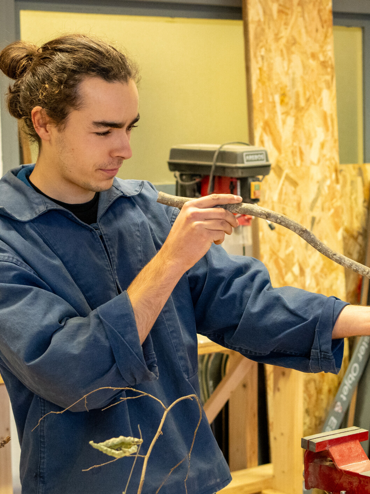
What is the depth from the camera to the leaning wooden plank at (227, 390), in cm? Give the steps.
Edge pixels: (244, 357), (209, 424)
Actual size parallel to the image plane ≈ 29.8 cm
Apparent size = √((244 − 209)² + (424 − 357)²) = 76 px
Focal length ≈ 760 px
Depth = focal length × actual size / apparent size = 760 × 29.8 / 76 = 298.0 cm
